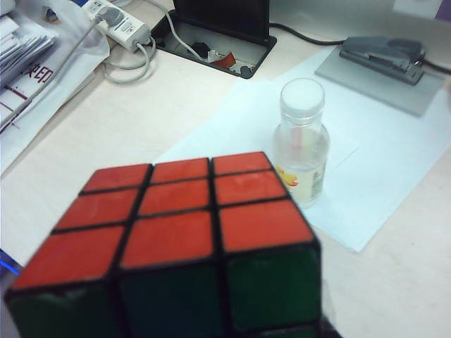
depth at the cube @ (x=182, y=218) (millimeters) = 78
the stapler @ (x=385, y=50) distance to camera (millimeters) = 506
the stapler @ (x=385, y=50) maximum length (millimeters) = 125
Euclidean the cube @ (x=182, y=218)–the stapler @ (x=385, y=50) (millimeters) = 537
